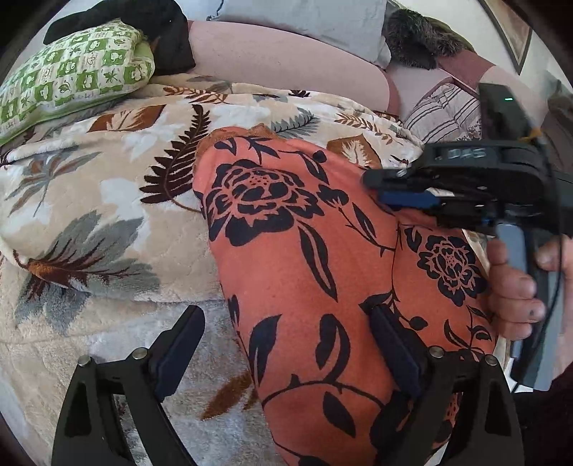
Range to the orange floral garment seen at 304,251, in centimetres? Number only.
9.9
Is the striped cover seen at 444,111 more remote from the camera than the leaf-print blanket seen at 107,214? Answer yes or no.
Yes
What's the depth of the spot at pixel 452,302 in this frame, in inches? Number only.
4.8
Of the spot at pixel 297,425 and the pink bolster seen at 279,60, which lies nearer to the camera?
spot at pixel 297,425
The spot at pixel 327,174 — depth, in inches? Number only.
6.0
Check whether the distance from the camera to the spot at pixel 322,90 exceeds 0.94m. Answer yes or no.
No
